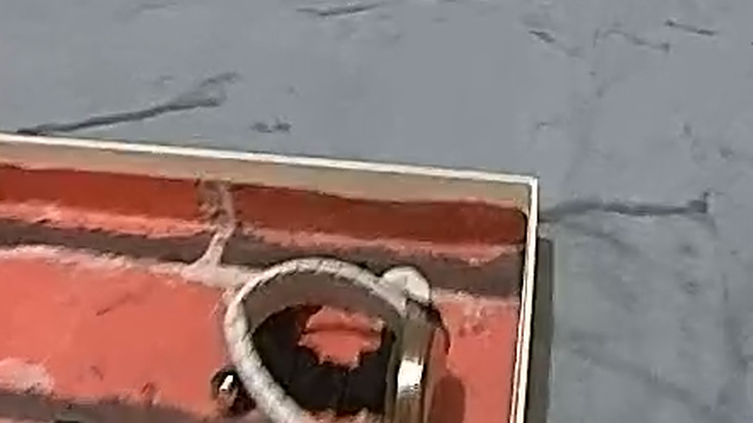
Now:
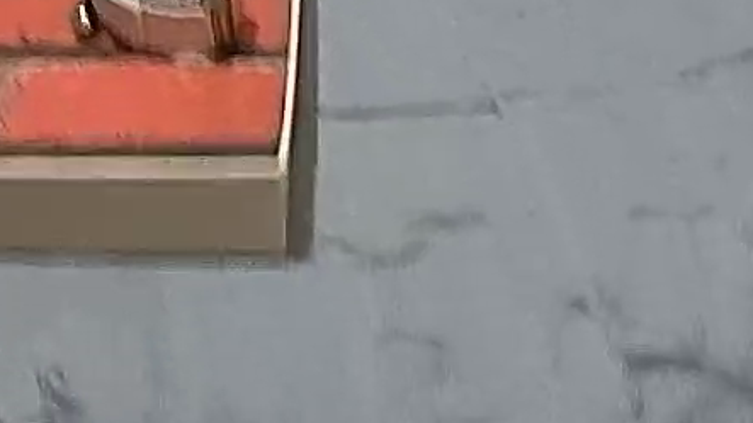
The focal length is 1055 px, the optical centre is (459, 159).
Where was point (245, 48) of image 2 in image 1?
out of view
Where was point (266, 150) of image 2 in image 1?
out of view
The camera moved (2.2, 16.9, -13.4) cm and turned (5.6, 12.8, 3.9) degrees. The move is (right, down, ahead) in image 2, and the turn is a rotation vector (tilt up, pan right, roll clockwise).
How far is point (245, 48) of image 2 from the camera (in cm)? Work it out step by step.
In image 1: out of view, so can't triangulate
Depth ≈ 43.4 cm
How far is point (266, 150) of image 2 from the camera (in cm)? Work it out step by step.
In image 1: out of view, so can't triangulate
Depth ≈ 37.2 cm
